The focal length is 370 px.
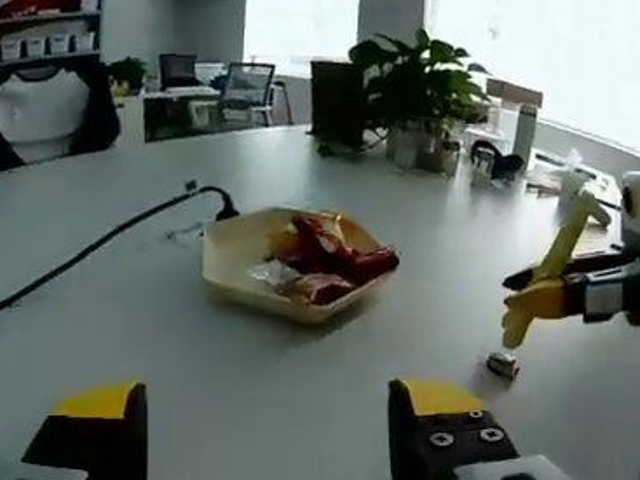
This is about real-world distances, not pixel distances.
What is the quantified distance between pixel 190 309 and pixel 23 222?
0.355 metres

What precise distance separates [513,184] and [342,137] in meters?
0.529

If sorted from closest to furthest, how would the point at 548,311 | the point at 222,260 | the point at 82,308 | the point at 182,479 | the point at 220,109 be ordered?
the point at 182,479
the point at 548,311
the point at 82,308
the point at 222,260
the point at 220,109

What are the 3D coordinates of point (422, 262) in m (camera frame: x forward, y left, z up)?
(0.459, -0.133, -0.029)

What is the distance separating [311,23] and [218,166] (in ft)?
9.483

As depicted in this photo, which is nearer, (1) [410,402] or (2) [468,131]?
(1) [410,402]

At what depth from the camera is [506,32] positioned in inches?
75.13

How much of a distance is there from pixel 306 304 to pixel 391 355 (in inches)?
3.42

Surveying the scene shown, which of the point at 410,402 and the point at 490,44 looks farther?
the point at 490,44

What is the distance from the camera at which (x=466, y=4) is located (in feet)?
6.608

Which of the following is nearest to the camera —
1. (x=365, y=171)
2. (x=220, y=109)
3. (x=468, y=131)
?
(x=365, y=171)

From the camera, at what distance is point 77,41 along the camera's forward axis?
3.183 meters

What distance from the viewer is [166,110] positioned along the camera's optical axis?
304.9cm

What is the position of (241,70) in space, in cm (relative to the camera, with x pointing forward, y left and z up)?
(262.6, 59.2, 133.3)

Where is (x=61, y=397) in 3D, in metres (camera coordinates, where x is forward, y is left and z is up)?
(0.203, 0.185, -0.120)

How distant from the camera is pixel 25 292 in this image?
11.02 inches

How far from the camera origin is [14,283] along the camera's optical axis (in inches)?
11.80

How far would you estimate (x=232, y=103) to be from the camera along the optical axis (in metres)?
2.619

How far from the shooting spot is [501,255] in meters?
0.501

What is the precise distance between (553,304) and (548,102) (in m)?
2.298

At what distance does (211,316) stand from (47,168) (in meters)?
0.669

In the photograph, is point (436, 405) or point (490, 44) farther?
point (490, 44)

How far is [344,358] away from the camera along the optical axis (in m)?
0.294
